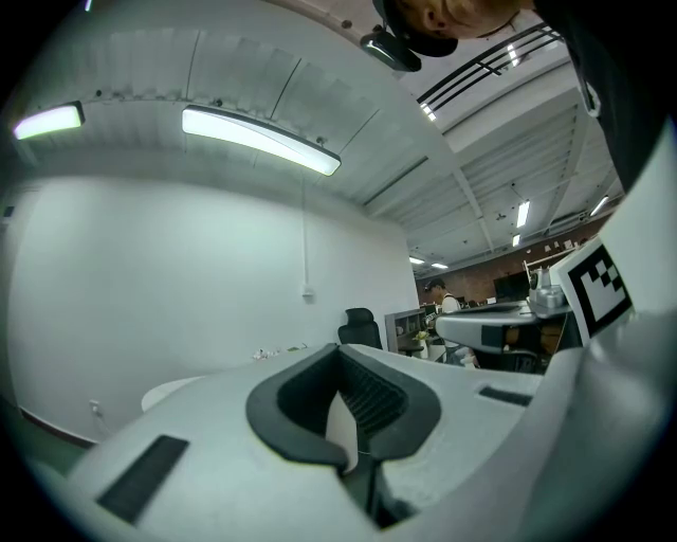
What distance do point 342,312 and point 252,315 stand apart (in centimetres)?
77.5

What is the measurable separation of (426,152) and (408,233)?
7.066 feet

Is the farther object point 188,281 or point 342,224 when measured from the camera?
point 342,224

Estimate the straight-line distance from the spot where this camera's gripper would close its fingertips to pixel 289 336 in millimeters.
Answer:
1139

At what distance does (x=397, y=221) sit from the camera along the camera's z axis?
8.775 ft

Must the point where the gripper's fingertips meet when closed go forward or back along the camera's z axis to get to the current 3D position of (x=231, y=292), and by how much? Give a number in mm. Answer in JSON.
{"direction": "forward", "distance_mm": 830}

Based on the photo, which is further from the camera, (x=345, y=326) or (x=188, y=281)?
(x=345, y=326)

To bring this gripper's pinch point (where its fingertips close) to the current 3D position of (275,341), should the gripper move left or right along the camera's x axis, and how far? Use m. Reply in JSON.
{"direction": "left", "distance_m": 0.446}

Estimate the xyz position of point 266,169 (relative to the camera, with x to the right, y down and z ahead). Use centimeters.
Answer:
(-69.7, -97.5, 132.5)

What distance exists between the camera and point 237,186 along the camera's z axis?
44.29 inches

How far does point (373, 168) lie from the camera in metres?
1.502

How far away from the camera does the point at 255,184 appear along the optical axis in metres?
1.236

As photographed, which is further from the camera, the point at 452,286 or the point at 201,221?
the point at 452,286

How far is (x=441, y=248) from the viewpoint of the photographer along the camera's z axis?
4097mm

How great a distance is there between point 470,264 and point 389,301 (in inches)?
176.55

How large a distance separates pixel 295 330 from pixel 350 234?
1.190 m

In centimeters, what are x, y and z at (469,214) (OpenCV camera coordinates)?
(250.4, -106.9, 245.7)

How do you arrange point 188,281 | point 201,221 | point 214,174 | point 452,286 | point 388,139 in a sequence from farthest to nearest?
point 452,286, point 388,139, point 214,174, point 201,221, point 188,281

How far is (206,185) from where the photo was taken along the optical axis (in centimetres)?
96.2

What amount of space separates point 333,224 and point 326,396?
66.82 inches

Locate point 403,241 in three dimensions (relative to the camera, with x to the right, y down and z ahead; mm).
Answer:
(1129, -489, 2614)

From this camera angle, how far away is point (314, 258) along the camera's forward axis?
142.0 centimetres

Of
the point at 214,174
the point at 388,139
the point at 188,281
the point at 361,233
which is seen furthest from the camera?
the point at 361,233

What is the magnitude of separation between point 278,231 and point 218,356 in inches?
40.10

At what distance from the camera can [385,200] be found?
186.6 centimetres

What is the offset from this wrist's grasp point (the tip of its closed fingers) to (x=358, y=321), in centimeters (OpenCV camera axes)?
(16.7, 39.3, 124.0)

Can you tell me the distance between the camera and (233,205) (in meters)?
1.075
